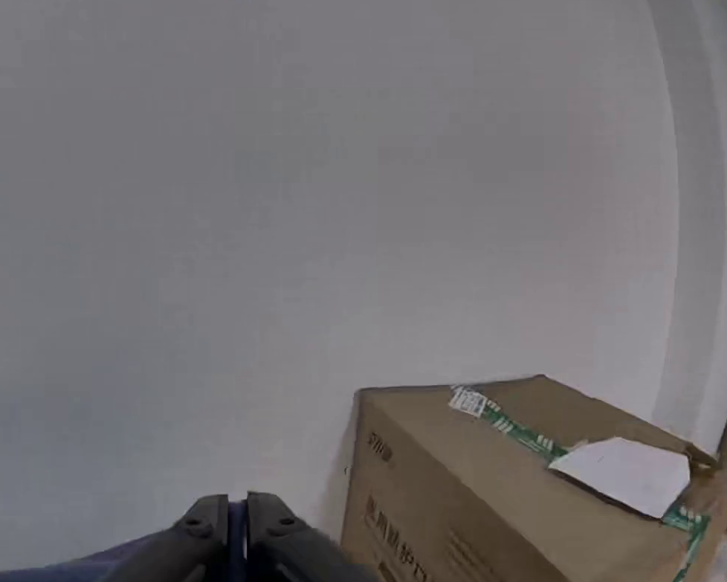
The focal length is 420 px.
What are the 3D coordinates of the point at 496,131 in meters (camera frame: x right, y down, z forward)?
(0.302, -0.339, 0.872)

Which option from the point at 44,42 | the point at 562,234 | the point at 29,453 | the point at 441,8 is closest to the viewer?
the point at 44,42

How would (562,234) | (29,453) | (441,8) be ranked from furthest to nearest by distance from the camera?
(562,234) → (441,8) → (29,453)

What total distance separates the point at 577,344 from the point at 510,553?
0.788 meters

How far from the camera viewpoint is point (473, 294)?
90.6 centimetres

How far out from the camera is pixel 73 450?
59.4 cm

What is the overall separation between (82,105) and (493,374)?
39.14 inches

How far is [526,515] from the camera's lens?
46.9 centimetres

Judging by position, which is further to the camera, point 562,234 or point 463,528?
point 562,234

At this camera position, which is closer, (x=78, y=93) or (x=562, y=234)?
(x=78, y=93)

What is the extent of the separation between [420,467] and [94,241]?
2.104ft

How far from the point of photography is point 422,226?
2.716ft

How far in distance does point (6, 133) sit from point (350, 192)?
0.608 m

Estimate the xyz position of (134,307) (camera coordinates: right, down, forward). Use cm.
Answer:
(-37.3, 2.3, 61.9)

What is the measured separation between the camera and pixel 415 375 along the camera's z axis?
2.868 ft

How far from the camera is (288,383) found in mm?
760

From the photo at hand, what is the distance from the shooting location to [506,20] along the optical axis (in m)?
0.852

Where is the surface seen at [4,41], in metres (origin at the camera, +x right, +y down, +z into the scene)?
(-0.556, -0.456, 0.450)

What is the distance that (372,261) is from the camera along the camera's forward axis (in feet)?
2.604

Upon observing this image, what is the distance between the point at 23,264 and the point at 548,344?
1.156 meters

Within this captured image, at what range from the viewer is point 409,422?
0.729m

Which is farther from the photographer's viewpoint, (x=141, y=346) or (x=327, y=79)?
(x=327, y=79)

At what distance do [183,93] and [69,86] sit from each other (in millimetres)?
195
